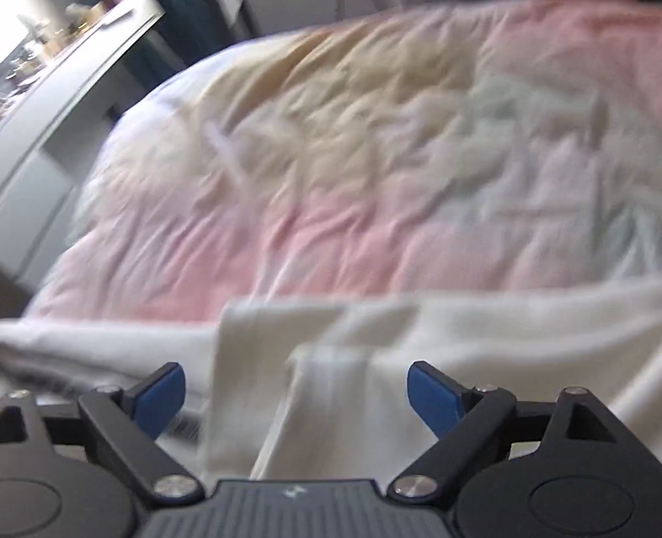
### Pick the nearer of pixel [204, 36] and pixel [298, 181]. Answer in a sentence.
I'd say pixel [298, 181].

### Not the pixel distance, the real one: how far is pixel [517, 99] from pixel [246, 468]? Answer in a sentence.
I'd say 33.2 centimeters.

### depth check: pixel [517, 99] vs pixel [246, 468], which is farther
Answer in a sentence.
Pixel [517, 99] is further.

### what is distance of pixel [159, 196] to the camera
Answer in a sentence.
The camera is 37.4 centimeters from pixel [159, 196].

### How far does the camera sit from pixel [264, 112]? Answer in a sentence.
It's about 39.9 centimeters away.

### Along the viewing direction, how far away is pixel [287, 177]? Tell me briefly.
34.9 centimeters or so.

